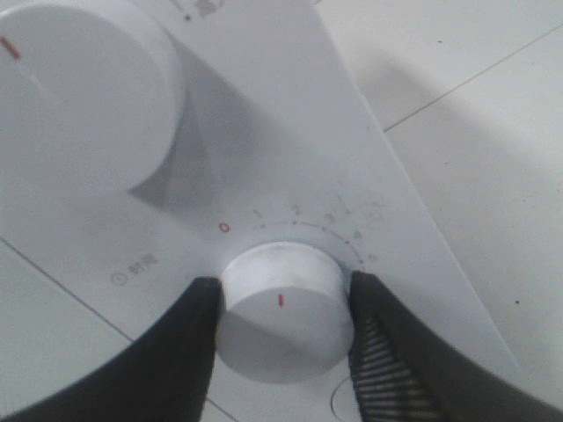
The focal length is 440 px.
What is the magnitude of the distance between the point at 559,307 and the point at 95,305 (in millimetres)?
186

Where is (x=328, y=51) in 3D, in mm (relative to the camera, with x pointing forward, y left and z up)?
(95, -10, 31)

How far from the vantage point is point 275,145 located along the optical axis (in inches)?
4.12

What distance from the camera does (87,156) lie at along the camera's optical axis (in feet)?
0.278

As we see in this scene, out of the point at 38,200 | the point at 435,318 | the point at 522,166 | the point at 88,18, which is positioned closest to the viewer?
the point at 88,18

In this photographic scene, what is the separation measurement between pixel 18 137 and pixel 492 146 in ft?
0.935

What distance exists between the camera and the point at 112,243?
115 millimetres

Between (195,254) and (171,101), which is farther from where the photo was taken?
(195,254)

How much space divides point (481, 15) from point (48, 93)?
46.8 centimetres

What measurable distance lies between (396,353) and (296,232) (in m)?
0.045

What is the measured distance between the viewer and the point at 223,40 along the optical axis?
92 mm

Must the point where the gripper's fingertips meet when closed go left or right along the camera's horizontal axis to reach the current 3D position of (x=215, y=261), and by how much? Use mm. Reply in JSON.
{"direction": "left", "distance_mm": 18}

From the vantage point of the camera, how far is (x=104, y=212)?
11.0cm

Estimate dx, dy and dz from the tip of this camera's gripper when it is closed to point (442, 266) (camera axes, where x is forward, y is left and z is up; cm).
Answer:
(1.0, -4.7, 1.0)

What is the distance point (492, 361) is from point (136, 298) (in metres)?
0.122

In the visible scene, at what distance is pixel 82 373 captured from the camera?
0.457ft

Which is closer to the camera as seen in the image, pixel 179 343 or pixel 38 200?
pixel 179 343

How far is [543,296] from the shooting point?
20.0cm

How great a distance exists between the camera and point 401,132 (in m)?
0.370

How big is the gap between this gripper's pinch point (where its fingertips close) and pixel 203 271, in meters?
0.024

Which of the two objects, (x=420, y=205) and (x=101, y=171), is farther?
(x=420, y=205)

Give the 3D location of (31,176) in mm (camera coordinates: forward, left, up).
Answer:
(86, 49, 3)

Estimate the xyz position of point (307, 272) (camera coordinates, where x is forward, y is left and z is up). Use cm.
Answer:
(10.9, -0.7, -2.0)

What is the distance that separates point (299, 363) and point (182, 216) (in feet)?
0.159

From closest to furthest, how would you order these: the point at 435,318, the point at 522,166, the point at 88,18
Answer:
1. the point at 88,18
2. the point at 435,318
3. the point at 522,166

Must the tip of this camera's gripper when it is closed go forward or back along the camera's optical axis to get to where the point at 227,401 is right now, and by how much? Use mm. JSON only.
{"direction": "forward", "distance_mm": 31}

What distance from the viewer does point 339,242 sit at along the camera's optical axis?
0.397 feet
